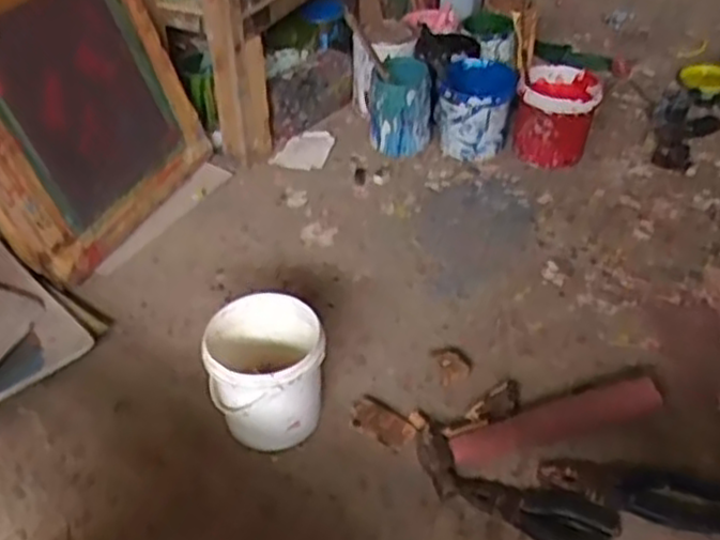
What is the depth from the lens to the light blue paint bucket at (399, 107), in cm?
128.3
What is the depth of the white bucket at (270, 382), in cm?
85.1
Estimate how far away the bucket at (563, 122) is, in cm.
123.8
